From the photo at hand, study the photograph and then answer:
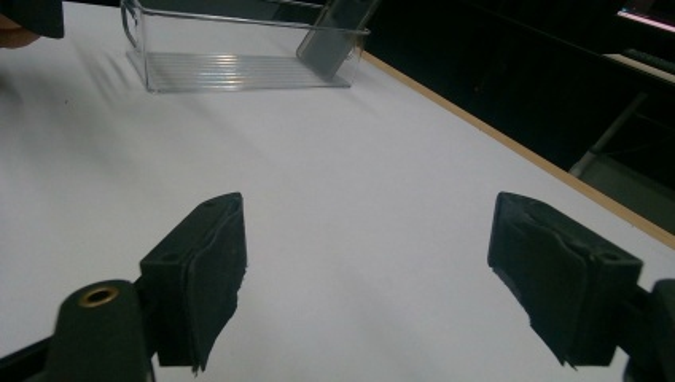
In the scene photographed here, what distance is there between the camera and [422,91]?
0.59m

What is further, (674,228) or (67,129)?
(674,228)

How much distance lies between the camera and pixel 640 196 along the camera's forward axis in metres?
1.40

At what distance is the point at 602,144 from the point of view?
4.622 ft

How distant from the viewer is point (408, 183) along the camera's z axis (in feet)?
1.03

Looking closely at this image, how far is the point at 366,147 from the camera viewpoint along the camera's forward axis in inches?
13.65

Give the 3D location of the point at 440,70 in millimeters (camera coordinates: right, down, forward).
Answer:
(465, -539, 1552)

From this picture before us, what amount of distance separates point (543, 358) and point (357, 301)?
0.11 m

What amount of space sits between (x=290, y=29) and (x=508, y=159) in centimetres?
29.2

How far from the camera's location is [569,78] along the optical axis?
1.55 meters

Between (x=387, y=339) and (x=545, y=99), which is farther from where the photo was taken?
(x=545, y=99)

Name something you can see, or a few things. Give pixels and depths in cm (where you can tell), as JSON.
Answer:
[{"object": "clear tray", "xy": [238, 48]}, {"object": "leaning grey plate", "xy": [333, 31], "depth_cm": 39.9}]

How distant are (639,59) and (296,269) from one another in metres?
1.49

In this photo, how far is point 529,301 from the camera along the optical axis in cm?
8.2

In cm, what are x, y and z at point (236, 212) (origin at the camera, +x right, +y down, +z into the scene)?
(-2.4, 0.5, 8.4)

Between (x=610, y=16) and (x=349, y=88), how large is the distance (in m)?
1.48

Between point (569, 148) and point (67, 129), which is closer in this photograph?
point (67, 129)

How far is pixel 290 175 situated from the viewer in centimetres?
27.8
